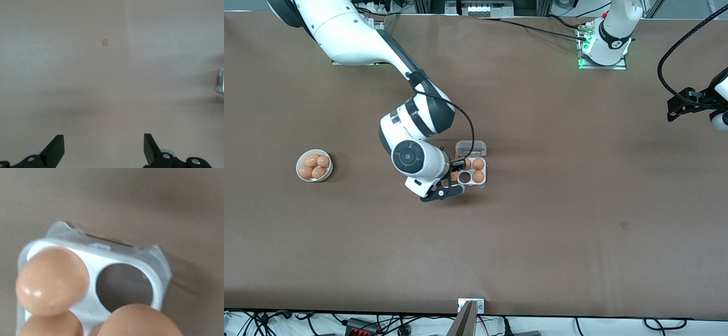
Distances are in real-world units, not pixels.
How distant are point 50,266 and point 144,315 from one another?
0.101 m

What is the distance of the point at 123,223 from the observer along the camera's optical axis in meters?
0.247

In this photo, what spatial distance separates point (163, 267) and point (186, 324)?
0.050 meters

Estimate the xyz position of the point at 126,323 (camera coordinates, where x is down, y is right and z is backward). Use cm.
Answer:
(3.0, 0.6, -14.0)

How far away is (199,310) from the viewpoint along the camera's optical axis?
24.5 centimetres

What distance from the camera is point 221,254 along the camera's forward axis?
227 millimetres

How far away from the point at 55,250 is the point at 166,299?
0.089m

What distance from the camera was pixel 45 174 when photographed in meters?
0.259

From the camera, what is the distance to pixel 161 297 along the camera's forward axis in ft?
0.732

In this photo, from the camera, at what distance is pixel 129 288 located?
23.6cm

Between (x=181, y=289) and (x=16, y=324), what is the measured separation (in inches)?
6.03

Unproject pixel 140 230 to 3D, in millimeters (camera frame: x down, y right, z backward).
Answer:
(-15, 21, -245)

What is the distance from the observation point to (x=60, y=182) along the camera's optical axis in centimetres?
25.6

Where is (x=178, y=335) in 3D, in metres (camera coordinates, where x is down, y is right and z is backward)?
(0.036, 0.028, -0.141)

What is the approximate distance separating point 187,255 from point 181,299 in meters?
0.036

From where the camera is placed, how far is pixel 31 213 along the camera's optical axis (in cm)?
27.3

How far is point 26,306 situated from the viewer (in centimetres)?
22.9

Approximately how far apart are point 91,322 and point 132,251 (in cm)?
6.1
